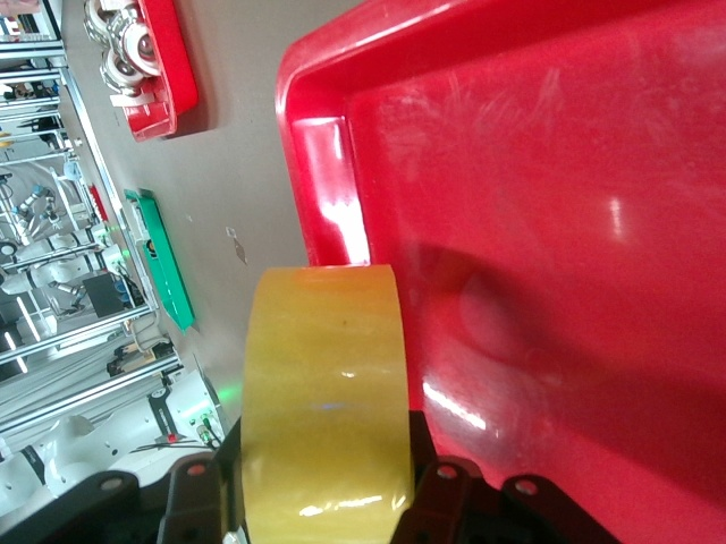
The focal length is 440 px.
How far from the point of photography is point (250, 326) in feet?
0.45

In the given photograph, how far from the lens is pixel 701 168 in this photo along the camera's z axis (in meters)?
0.11

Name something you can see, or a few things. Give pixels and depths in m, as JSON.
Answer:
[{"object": "tape", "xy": [329, 385], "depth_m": 0.124}, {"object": "tray floor", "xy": [545, 227], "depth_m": 0.151}]

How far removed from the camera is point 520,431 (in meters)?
0.20

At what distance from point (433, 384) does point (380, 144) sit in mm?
133

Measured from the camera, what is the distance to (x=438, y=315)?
220 millimetres

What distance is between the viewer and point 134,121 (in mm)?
636

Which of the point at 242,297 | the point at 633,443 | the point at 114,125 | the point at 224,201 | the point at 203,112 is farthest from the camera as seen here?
the point at 114,125

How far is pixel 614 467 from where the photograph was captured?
6.33 inches

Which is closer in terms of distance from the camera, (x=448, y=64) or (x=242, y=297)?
(x=448, y=64)

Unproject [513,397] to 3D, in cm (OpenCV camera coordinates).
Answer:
(6.5, 5.5, 19.4)

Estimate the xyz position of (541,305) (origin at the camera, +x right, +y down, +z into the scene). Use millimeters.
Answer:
(66, 12, 164)

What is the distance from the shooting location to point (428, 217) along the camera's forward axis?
0.20 metres

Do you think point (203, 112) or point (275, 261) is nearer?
point (275, 261)

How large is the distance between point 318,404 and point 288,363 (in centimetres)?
1.5

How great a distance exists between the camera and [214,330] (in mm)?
807

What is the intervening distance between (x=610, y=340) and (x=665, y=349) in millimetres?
17

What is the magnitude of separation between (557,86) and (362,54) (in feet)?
0.24
